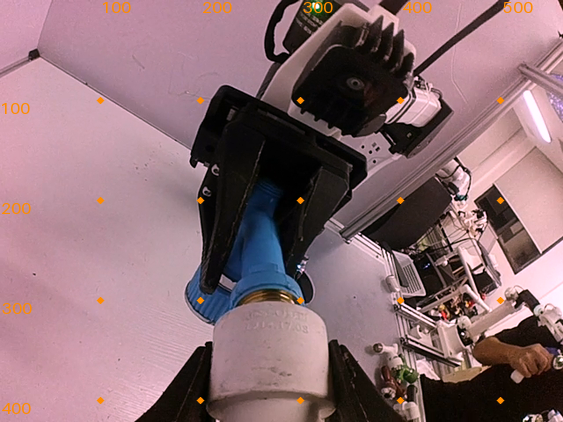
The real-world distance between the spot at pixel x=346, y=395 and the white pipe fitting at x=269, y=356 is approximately 2.4 cm.
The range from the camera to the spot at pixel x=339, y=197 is 15.3 cm.
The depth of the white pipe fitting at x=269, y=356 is 6.9 cm.
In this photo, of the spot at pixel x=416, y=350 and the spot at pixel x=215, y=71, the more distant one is the spot at pixel x=416, y=350.
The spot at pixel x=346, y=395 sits 6.8 cm from the camera.
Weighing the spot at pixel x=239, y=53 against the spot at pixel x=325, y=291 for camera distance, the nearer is the spot at pixel x=239, y=53.
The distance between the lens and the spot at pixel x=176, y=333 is 41.2 cm.
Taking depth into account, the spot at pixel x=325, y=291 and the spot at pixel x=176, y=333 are 39.4 cm apart.
